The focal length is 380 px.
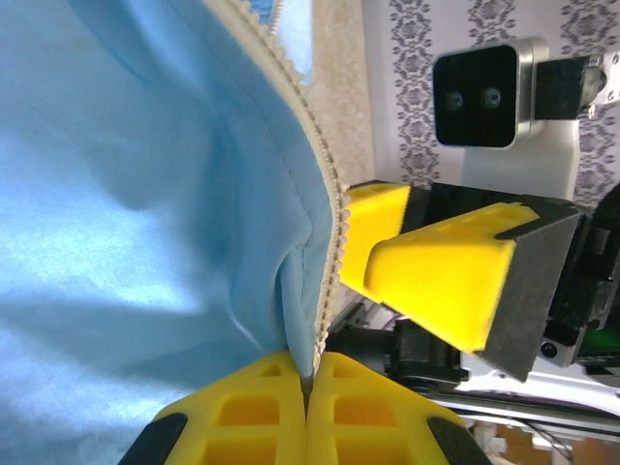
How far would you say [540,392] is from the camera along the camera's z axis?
16.10 inches

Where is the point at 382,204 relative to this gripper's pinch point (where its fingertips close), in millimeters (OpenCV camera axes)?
(34, -48, 74)

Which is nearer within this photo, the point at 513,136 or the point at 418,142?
the point at 513,136

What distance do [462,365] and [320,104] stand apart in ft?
1.158

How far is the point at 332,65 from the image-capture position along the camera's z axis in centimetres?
52.6

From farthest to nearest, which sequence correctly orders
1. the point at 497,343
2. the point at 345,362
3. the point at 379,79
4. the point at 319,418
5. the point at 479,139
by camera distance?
the point at 379,79
the point at 479,139
the point at 497,343
the point at 345,362
the point at 319,418

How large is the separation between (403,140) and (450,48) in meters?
0.174

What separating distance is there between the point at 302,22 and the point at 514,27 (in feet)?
1.531

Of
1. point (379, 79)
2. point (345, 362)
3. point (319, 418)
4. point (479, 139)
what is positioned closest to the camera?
point (319, 418)

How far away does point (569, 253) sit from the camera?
0.464 feet

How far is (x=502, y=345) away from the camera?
0.370 feet

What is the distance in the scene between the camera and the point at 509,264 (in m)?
0.104

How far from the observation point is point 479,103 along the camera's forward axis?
16.3 centimetres

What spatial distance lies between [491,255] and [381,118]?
68.0cm

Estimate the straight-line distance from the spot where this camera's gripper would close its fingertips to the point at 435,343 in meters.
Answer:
0.384

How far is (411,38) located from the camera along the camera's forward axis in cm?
68.7

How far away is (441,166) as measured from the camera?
0.708 meters

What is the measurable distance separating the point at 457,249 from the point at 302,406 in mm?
63

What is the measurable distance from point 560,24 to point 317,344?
740mm

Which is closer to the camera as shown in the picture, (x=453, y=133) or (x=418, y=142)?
(x=453, y=133)

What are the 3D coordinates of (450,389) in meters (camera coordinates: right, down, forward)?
(0.164, 0.172, 0.423)

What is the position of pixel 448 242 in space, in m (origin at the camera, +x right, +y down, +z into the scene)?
(0.041, 0.002, 0.107)

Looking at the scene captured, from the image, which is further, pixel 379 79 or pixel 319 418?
pixel 379 79

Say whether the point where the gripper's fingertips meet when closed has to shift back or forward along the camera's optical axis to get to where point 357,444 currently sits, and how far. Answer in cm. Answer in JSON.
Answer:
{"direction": "back", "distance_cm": 3.4}

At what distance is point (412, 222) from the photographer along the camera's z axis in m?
0.182

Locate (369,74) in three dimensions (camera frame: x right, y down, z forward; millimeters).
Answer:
(122, -298, 701)

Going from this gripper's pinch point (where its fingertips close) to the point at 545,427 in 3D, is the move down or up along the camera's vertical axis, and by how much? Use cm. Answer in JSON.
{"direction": "down", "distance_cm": 31.3}
